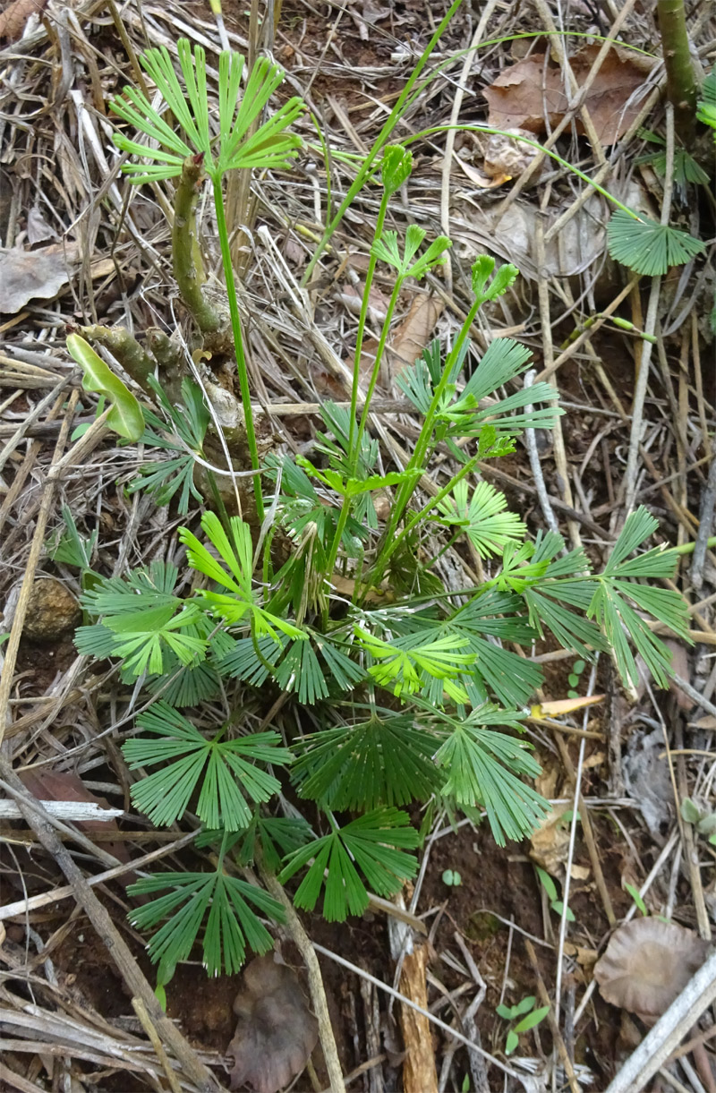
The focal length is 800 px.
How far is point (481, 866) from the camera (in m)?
0.230
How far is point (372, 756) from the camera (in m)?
0.183
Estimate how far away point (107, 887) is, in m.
0.198
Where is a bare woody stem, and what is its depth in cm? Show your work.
Position in the image: (191, 247)
Edges: (185, 159), (202, 332)
Apparent size = sqrt((202 - 185)^2 + (332 - 159)^2) = 174 px
Real size ≈ 3.6 cm
Distance = focal length * real size / apparent size = 800 * 3.6 / 174 = 16.6 cm
